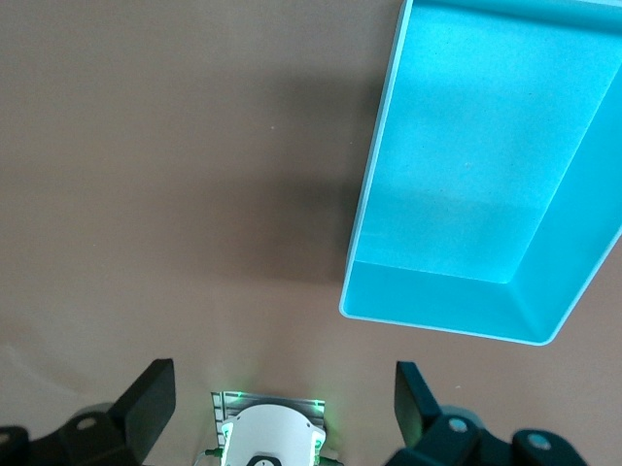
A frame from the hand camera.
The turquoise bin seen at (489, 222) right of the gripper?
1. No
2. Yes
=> 2
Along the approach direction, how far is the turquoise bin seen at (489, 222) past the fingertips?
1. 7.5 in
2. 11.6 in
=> 2
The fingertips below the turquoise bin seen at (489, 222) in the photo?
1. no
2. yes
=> 2
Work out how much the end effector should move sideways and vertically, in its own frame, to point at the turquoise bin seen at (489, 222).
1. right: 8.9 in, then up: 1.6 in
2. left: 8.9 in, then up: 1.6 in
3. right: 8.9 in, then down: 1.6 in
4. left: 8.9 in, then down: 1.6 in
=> 1
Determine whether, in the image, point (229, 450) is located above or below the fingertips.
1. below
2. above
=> 1
